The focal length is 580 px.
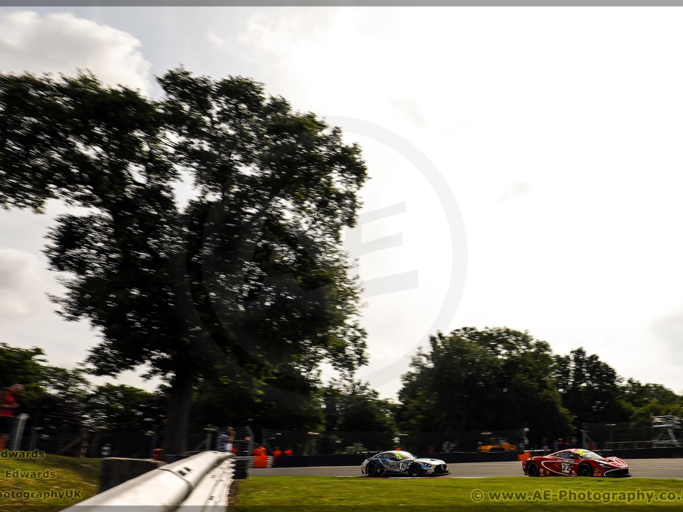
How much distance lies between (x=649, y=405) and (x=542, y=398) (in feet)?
53.4

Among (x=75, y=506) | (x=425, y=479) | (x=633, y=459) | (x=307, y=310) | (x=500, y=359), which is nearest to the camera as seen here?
(x=75, y=506)

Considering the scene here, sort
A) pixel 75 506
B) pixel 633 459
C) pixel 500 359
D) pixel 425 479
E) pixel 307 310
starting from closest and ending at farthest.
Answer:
pixel 75 506, pixel 425 479, pixel 307 310, pixel 633 459, pixel 500 359

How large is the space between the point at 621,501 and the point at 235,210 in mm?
14719

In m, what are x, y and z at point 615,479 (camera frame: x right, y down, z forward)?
(7.80, 6.36, 16.74)

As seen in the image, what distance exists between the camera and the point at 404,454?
2271cm

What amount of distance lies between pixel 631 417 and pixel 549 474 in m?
66.5

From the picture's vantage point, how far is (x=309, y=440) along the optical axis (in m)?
35.0

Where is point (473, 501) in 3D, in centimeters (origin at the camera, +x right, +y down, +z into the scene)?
(223, 416, 988)

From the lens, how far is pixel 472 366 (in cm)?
7281

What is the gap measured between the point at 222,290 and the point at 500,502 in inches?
492

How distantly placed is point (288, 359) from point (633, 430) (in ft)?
84.4

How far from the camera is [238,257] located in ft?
65.7

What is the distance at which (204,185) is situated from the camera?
2077cm

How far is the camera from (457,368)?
7251 centimetres

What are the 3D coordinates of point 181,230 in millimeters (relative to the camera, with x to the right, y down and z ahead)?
(-5556, -900, 20021)

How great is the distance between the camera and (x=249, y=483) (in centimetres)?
1491

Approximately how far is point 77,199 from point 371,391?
2150 inches

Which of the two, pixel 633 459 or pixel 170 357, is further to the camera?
pixel 633 459

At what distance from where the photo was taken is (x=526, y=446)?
38825mm

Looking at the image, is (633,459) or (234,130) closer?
(234,130)

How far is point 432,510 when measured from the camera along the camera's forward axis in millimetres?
8748

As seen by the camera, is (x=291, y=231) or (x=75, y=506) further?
(x=291, y=231)
